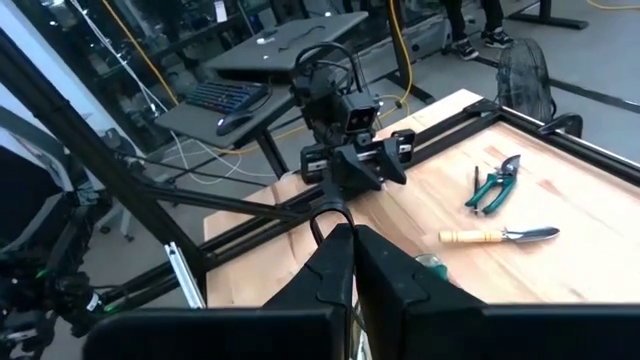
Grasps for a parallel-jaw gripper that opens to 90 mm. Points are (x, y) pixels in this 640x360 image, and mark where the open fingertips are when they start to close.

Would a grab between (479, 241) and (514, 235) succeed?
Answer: No

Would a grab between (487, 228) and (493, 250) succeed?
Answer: Yes

